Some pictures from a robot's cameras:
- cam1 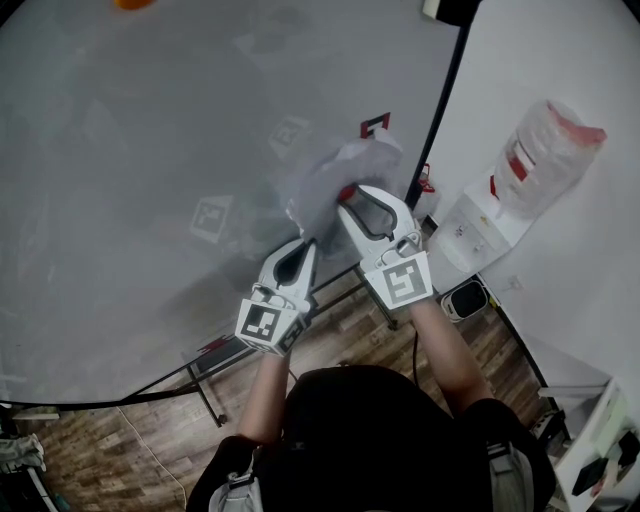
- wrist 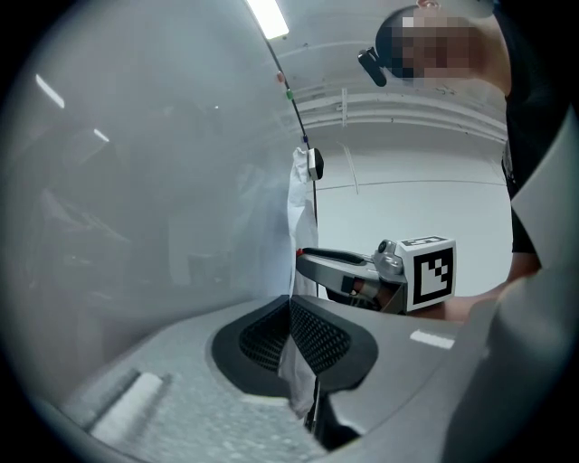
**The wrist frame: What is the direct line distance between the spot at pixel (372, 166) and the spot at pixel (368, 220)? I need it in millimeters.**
Approximately 644 millimeters.

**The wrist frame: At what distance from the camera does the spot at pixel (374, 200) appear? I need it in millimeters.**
It's about 1113 millimeters away.

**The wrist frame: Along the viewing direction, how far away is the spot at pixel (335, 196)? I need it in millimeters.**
The camera is 1251 millimeters from the spot at pixel (335, 196).

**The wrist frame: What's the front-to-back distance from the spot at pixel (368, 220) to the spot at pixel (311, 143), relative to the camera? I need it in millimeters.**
Estimated 573 millimeters.

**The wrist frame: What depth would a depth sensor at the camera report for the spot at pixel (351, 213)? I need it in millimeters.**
It's about 1134 millimeters away.

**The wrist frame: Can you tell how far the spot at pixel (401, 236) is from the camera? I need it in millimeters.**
It's roughly 921 millimeters from the lens.

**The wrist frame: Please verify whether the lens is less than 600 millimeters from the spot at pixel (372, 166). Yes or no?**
No

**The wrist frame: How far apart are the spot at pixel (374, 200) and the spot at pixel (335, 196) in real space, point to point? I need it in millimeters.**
Looks like 362 millimeters.

